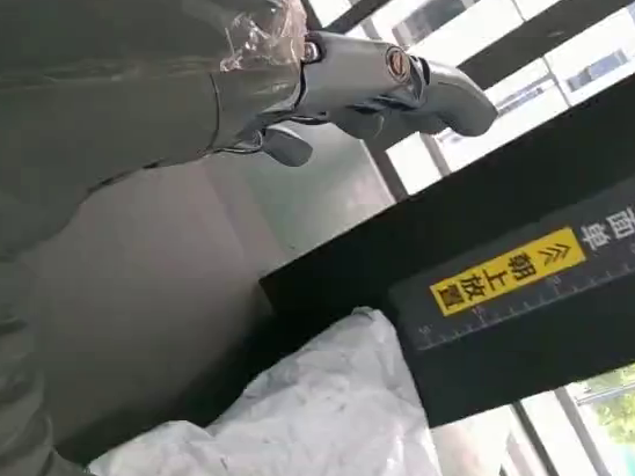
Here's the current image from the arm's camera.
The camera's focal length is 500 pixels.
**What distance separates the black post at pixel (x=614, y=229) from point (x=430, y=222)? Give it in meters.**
approx. 0.103m

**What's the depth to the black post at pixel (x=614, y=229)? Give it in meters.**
approx. 0.249m

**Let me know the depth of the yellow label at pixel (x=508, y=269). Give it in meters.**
approx. 0.281m

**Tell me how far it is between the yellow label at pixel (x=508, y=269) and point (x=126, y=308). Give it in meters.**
approx. 0.214m

